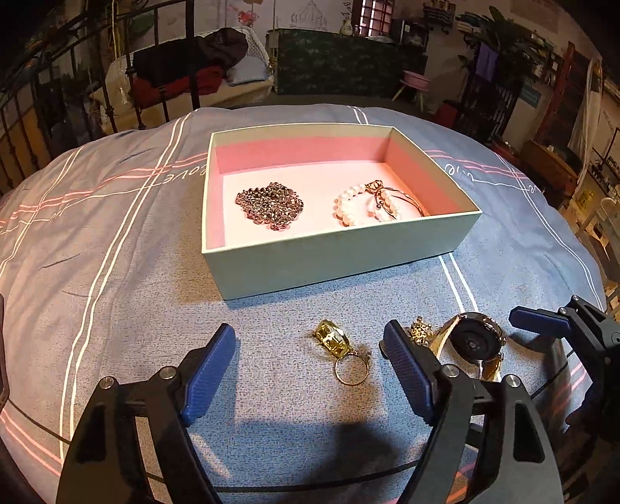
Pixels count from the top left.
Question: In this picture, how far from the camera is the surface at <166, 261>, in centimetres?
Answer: 16.2 cm

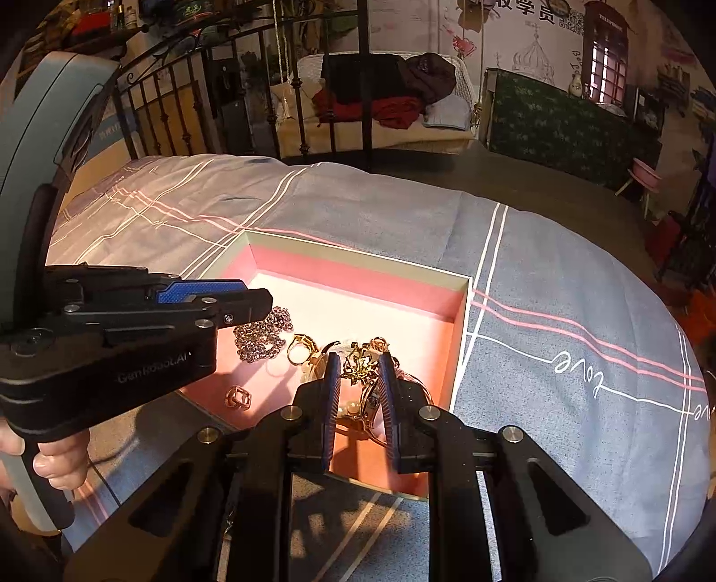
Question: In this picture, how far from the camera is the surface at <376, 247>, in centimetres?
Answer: 28.7 cm

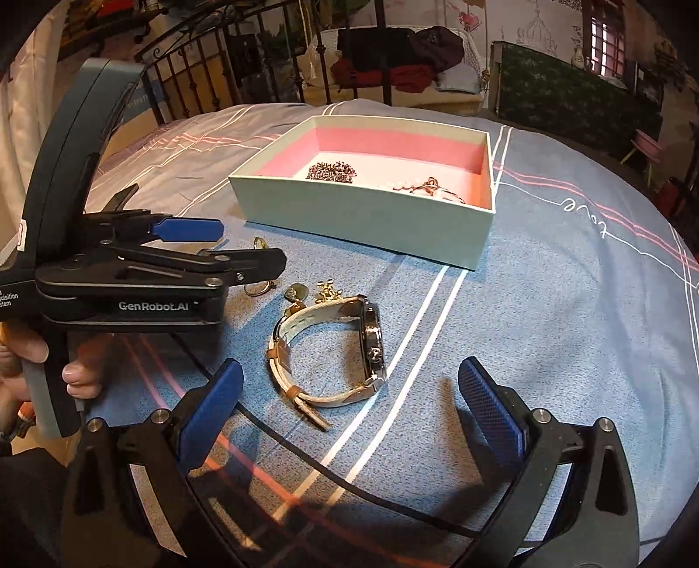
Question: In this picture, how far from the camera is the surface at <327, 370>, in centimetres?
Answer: 13.7 cm

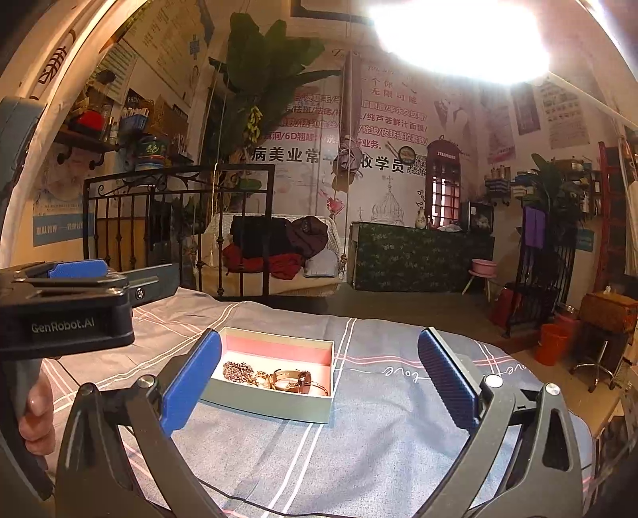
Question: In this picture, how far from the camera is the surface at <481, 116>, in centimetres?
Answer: 262.1 cm

